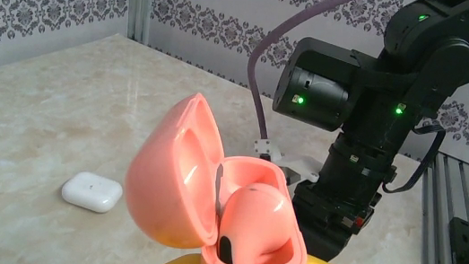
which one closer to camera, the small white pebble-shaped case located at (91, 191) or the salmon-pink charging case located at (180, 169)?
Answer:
The salmon-pink charging case
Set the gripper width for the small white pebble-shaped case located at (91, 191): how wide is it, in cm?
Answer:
4 centimeters
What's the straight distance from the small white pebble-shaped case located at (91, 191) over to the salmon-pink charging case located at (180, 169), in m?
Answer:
0.36 meters
